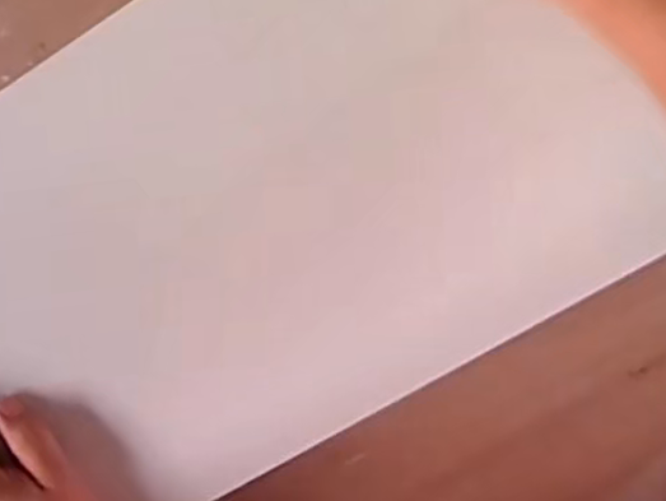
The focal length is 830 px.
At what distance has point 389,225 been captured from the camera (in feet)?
1.650

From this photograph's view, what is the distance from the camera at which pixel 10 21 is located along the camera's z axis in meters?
0.497

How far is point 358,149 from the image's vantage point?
0.491m

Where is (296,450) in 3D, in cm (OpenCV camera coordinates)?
(-2.6, 12.4, 54.5)

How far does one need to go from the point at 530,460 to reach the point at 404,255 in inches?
7.18

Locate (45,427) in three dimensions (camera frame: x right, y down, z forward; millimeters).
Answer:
(-184, 113, 522)

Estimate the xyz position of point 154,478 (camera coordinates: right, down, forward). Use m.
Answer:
(-0.117, 0.146, 0.545)

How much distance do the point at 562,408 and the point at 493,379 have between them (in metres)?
0.046

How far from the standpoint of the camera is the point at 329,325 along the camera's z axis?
20.57 inches

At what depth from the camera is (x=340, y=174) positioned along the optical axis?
498 millimetres

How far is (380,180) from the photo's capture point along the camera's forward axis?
495 millimetres

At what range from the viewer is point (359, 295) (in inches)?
20.33

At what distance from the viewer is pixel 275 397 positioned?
53.3cm

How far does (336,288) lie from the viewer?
517 millimetres
